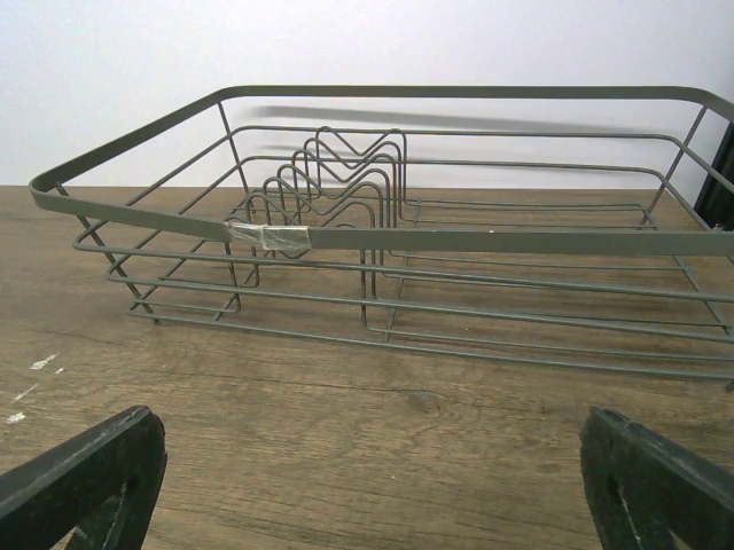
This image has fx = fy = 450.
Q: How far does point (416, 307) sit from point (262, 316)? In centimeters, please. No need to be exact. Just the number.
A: 11
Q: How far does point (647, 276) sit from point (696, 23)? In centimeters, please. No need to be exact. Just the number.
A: 23
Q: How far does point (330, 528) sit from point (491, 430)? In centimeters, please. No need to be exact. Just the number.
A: 9
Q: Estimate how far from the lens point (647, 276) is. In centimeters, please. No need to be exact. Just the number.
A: 34
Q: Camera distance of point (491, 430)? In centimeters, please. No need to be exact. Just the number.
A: 23
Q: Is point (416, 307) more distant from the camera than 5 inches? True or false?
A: true
